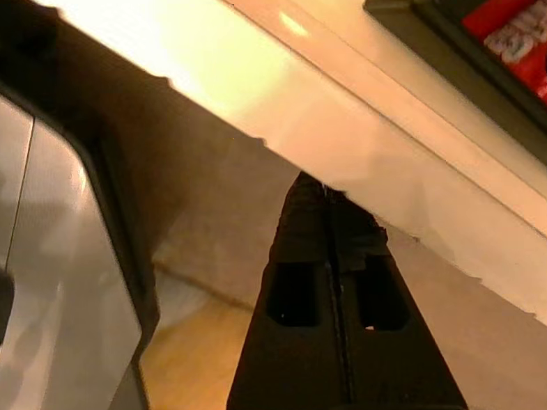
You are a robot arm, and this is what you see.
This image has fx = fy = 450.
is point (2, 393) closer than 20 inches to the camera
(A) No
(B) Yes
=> B
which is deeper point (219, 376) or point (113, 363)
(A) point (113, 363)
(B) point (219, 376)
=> B
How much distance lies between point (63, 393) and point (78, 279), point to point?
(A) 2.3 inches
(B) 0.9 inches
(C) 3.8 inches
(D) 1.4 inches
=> C
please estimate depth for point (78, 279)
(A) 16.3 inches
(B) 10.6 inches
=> B
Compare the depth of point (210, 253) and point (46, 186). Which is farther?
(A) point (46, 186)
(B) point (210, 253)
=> B
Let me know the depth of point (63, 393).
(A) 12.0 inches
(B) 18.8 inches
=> A
